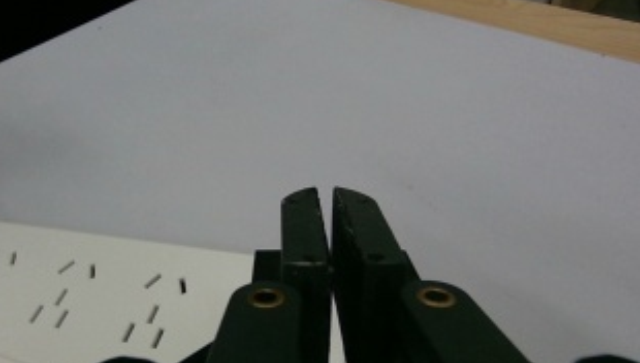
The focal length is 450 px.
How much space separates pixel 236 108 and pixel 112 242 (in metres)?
0.138

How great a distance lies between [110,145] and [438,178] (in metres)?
0.207

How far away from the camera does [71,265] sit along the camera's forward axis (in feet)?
0.619

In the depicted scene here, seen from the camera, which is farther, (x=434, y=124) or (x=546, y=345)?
(x=434, y=124)

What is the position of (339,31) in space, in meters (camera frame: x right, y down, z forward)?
(0.015, -0.120, 0.367)

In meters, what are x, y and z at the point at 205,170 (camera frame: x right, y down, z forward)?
(-0.068, -0.007, 0.262)

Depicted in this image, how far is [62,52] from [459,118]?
34.6 centimetres

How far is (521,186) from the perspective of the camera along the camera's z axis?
233mm

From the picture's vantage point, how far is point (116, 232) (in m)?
0.232

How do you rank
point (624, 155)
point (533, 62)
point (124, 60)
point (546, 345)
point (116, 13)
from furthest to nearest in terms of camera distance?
point (116, 13) > point (124, 60) > point (533, 62) > point (624, 155) > point (546, 345)

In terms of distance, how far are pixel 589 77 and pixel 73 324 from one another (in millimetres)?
314

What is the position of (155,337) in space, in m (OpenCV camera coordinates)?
(-0.061, 0.058, 0.161)

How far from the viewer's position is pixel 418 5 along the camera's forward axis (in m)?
0.424

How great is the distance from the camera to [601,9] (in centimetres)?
150.1

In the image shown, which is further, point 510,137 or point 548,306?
point 510,137

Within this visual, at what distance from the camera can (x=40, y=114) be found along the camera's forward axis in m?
0.322

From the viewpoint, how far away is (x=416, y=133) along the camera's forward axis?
0.269m

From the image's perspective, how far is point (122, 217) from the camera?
23.9 centimetres

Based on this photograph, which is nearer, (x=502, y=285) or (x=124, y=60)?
(x=502, y=285)

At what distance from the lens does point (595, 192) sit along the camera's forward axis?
22.6 cm

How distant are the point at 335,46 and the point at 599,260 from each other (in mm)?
232

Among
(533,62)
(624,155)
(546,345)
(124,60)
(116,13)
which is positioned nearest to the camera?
(546,345)
